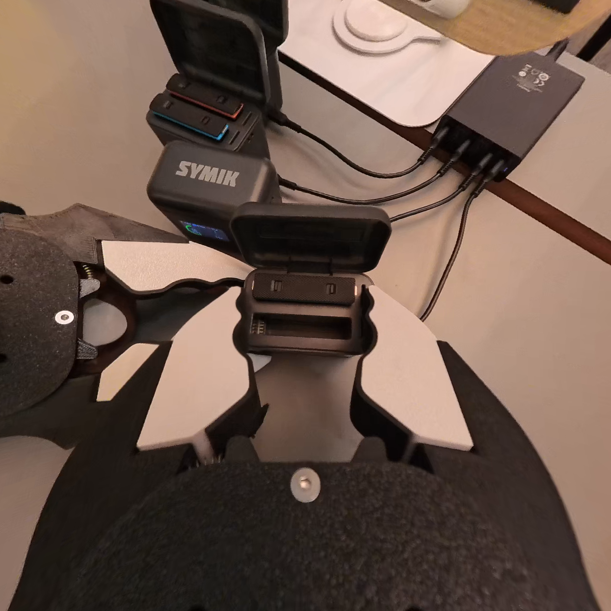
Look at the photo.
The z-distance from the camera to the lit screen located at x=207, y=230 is 177 millimeters.
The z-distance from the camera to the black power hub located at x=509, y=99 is 202 millimeters.
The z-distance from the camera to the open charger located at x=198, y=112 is 173 millimeters.
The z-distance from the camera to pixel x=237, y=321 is 99 millimeters.
